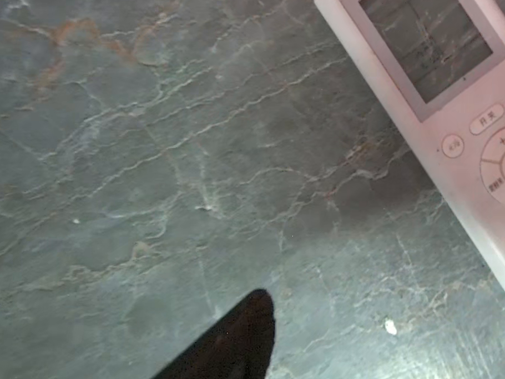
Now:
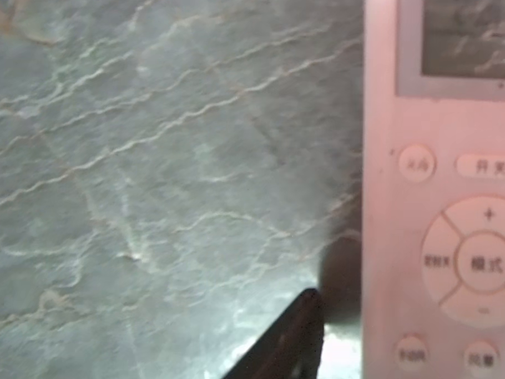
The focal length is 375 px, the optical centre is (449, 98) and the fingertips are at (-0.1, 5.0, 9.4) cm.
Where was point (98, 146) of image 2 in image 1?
[185, 131]
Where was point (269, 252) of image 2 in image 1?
[305, 193]
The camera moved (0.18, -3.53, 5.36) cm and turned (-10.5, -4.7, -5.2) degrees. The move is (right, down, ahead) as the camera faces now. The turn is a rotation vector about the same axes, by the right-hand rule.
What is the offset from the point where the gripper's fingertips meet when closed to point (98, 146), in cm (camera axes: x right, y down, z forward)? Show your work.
Same point in image 1: (185, 131)
Lens distortion: small
Without the rotation = (185, 131) rotated by (10.5, 4.7, 5.2) degrees = (228, 41)
Parallax in x = 228 - 98 = 130 px
Pixels from centre = 228 - 449 = -221 px
Depth = (focal length * move right - pixels from centre * move ahead) / parallax = (375 * 0.18 - (-221) * 5.36) / 130 = (67.5 - (-1184.56)) / 130 = 1252.06 / 130 = 9.6 cm
Right of the camera = (x - centre x) * depth / focal length = (98 - 449) * 9.6 / 375 = -9.0 cm
Down from the camera = (y - centre y) * depth / focal length = (146 - 98) * 9.6 / 375 = 1.2 cm
Offset = (right, down, depth) - fingertips = (-9.0, 1.2, 9.6) - (-0.1, 5.0, 9.4) = (-8.9, -3.8, 0.2) cm
Between the fingers? no
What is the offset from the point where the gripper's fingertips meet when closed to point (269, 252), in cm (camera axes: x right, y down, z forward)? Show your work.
Same point in image 1: (305, 193)
Lens distortion: small
Without the rotation = (305, 193) rotated by (10.5, 4.7, 5.2) degrees = (338, 110)
Parallax in y = 110 - 252 = -142 px
Pixels from centre = 110 - 98 = 12 px
Depth = (focal length * move down - pixels from centre * move ahead) / parallax = (375 * (-3.53) - 12 * 5.36) / (-142) = (-1323.75 - 64.32) / (-142) = -1388.07 / (-142) = 9.8 cm
Right of the camera ~ -4.7 cm
Down from the camera ~ 3.7 cm
Offset = (right, down, depth) - fingertips = (-4.7, 3.7, 9.8) - (-0.1, 5.0, 9.4) = (-4.6, -1.3, 0.4) cm
Between the fingers? maybe
